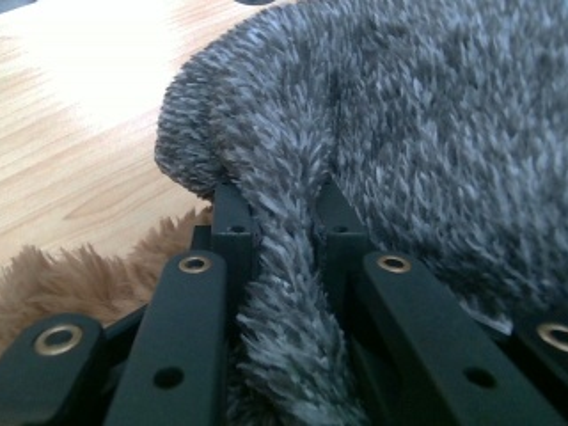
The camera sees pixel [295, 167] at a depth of 0.095 meters.
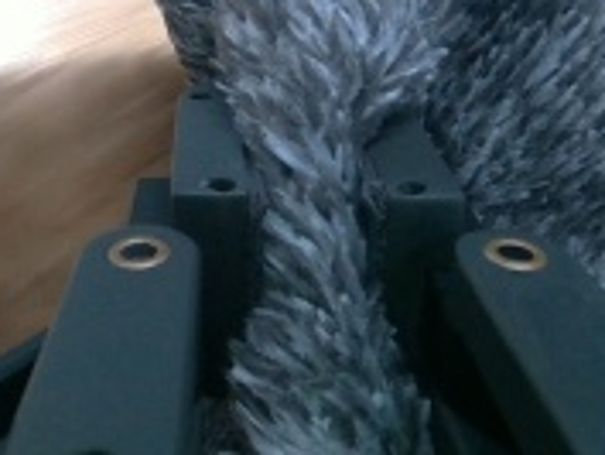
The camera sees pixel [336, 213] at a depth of 0.091 meters.
